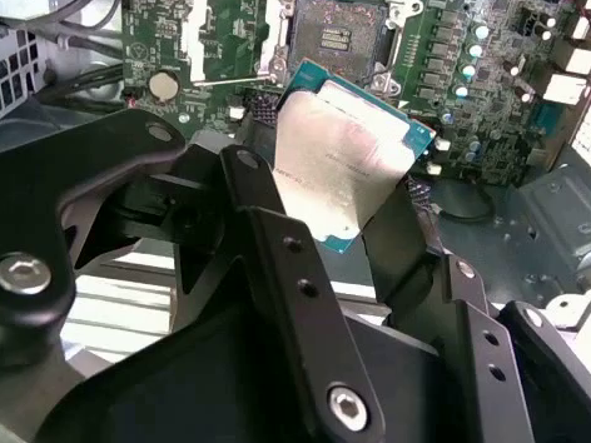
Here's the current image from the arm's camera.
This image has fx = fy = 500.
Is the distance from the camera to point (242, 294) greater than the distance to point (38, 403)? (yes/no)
yes
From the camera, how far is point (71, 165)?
8.3 cm
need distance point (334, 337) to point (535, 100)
33.2 cm
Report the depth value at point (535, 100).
34.4 cm
